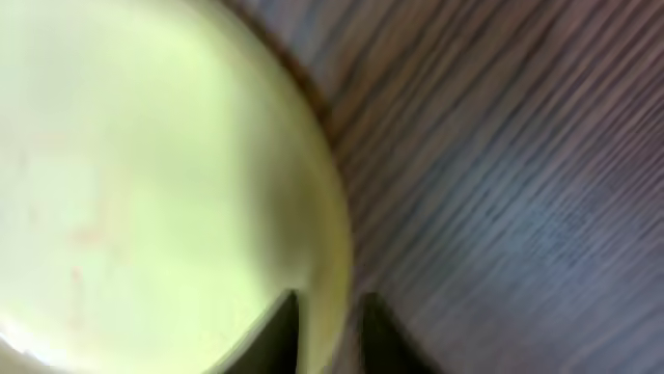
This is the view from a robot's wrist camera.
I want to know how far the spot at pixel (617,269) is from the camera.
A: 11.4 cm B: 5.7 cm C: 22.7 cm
A
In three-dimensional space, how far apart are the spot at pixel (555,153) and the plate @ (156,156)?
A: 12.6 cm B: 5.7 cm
A
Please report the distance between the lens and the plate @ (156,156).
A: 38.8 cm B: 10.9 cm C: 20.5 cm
B
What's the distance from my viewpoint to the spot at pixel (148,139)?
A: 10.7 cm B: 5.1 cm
A
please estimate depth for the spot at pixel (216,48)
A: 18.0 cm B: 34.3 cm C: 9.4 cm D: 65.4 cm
C
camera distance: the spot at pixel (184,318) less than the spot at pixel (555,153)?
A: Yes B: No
B
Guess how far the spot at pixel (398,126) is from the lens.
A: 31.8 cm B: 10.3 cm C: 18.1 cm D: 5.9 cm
B
